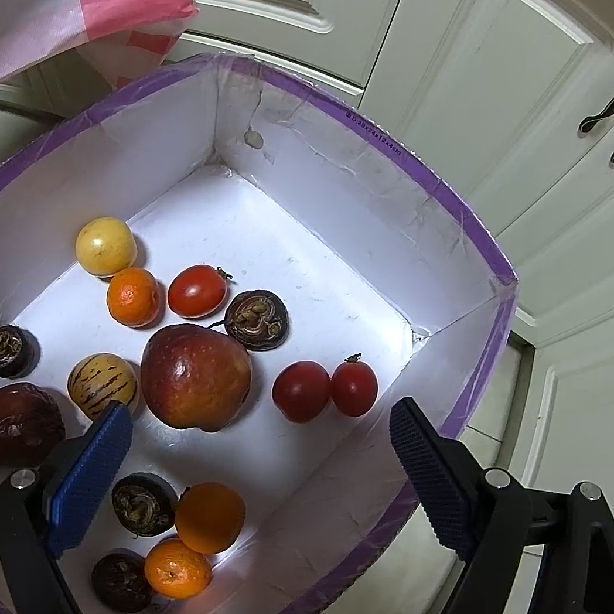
### As the camera sees it, on which side, right or left, is the orange at <177, 571> free to be touched without a sideways swipe also catching the red fruit at <300, 389>?
Left

### Suppose a coordinate system puts the dark round fruit at <118, 582> at a higher x than the red fruit at <300, 389>. Toward which image side, left or right, does x increase?
Left

### Does hugging the right side of the frame give more or less clearance from the dark round fruit at <118, 582> than hugging the left side?
More

